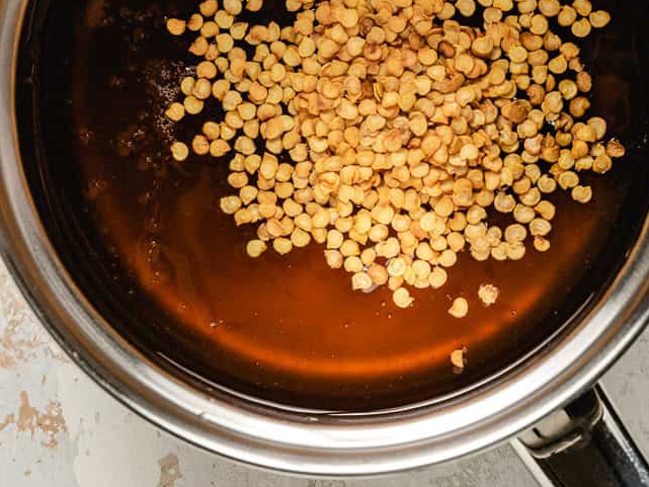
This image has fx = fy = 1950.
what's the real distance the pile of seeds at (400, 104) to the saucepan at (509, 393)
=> 7.8 centimeters.
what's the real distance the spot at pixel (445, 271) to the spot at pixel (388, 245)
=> 1.7 centimeters.
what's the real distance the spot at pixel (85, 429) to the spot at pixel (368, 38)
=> 14.4 centimeters.
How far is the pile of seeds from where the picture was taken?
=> 49.6 centimeters.
